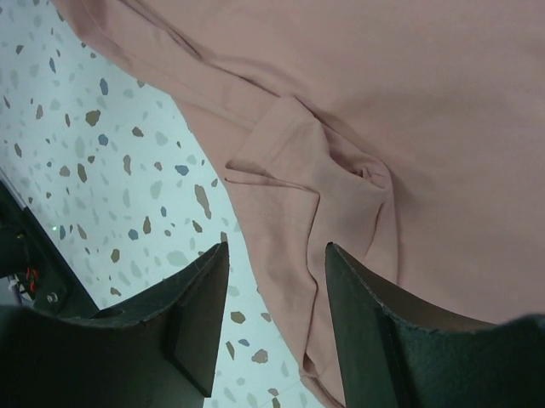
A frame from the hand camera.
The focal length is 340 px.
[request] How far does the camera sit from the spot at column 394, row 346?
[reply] 6.1 cm
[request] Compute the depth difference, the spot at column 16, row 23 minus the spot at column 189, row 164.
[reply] 8.1 cm
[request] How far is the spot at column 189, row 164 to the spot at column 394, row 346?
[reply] 25.0 cm
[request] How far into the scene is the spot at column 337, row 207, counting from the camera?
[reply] 20.5 cm
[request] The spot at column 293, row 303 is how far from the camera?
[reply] 24.2 cm
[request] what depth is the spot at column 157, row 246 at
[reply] 32.7 cm
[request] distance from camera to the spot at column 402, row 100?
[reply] 19.1 cm
